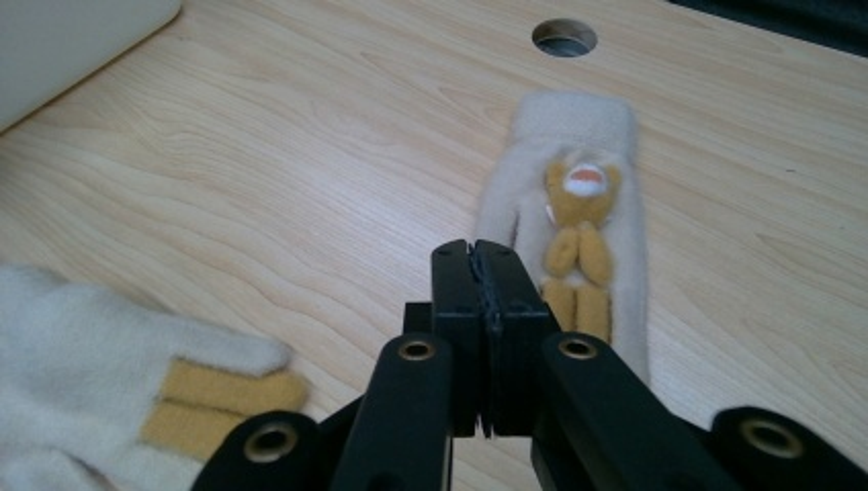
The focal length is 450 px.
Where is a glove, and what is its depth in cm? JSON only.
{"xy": [134, 383], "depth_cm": 19.6}
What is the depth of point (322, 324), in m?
0.231
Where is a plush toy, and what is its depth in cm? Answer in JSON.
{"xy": [582, 185], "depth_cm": 23.0}
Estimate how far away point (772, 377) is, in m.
0.210
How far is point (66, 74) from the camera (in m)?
0.329
